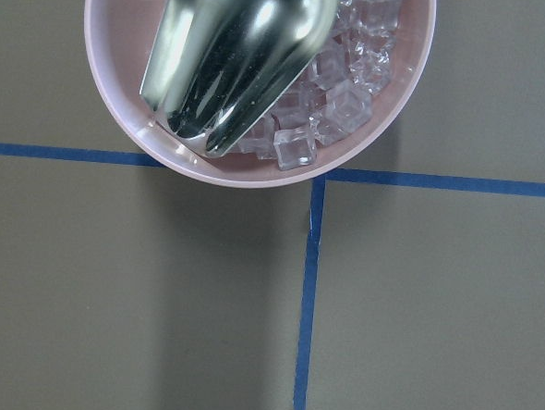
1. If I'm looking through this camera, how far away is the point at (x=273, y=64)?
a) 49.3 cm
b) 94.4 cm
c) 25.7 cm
c)
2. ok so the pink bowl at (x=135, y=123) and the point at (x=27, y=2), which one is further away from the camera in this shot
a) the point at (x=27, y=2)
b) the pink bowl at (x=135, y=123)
a)
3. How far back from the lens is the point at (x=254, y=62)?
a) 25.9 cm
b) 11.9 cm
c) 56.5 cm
a)
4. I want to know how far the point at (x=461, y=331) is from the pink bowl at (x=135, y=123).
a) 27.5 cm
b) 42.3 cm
a)
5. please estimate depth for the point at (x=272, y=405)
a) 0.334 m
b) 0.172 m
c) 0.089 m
a)
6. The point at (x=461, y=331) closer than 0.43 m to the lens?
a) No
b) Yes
b)
